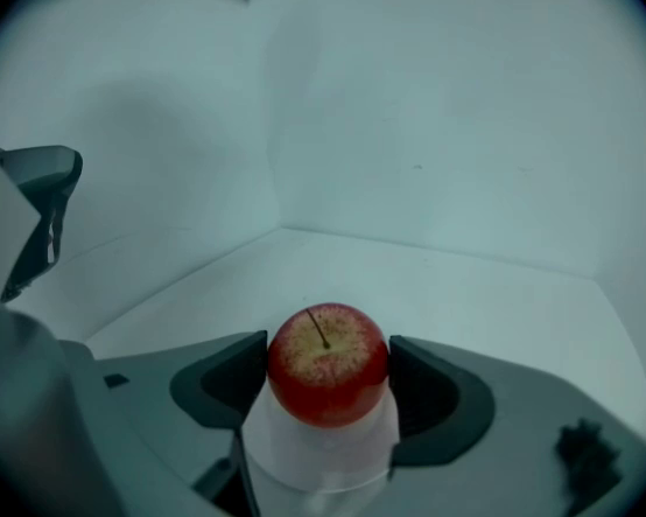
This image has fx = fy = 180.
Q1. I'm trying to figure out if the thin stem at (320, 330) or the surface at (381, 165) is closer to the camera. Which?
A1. Going with the thin stem at (320, 330).

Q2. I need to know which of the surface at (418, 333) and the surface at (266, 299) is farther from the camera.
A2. The farther one is the surface at (266, 299).

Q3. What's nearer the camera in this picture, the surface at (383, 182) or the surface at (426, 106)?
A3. The surface at (426, 106) is closest.

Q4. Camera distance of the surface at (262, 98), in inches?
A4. Around 14.8 in.

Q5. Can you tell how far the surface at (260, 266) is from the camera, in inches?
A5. Estimated at 14.2 in.

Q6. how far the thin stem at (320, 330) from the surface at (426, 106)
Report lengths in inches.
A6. It's about 13.4 in.

